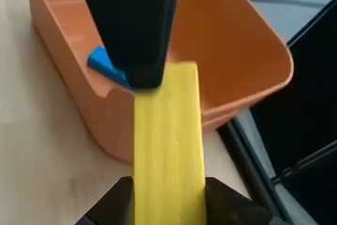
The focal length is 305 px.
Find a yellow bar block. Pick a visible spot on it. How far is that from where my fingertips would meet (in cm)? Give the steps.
Where the fingertips would meet: at (167, 188), depth ≈ 10.9 cm
Yellow bar block: at (166, 164), depth ≈ 10.3 cm
Forward = object depth − fingertip depth = 10.3 − 10.9 = -0.6 cm
Right of the fingertips ≈ -0.1 cm
Down from the fingertips ≈ -0.9 cm
Straight-line distance = √(forward² + right² + down²) = √((-0.6)² + (-0.1)² + (-0.9)²) = 1.1 cm
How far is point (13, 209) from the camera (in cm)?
24.9
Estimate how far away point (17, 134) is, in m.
0.282
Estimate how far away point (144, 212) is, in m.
0.099
